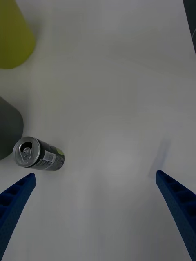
[INFO] the can at column 38, row 154 real width: 50 mm
[INFO] depth to the can at column 38, row 154: 266 mm
